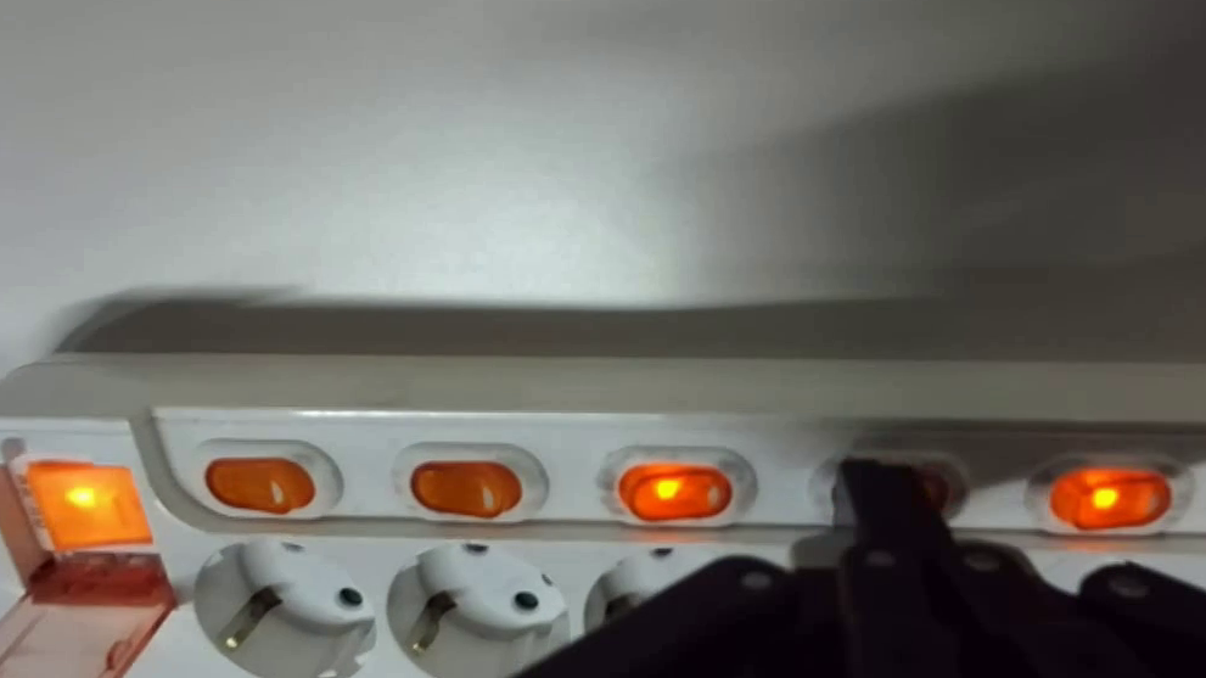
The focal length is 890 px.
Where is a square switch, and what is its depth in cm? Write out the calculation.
Pixel: (87, 505)
Endpoints: (36, 507), (139, 498)
Apparent size = sqrt((139 - 36)^2 + (507 - 498)^2) = 103 px
Real size ≈ 2.2 cm
Depth = focal length * real size / apparent size = 890 * 2.2 / 103 = 19.0 cm
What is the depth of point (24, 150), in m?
0.191
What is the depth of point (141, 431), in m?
0.177
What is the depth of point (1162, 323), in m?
0.193
